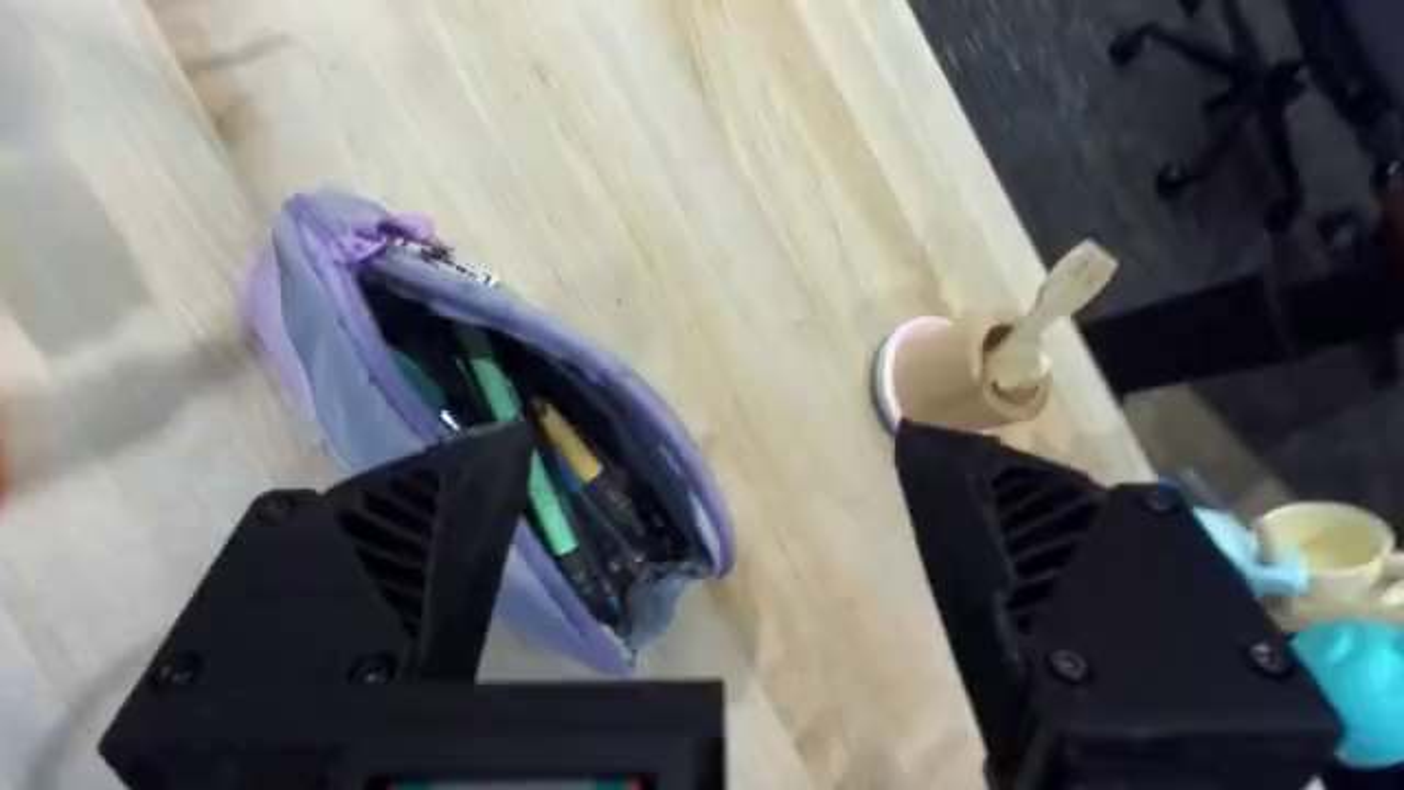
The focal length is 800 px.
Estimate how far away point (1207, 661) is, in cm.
10.8
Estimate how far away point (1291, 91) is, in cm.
204.4
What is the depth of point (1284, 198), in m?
2.096
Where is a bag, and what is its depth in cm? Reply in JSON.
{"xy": [363, 297], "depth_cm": 26.5}
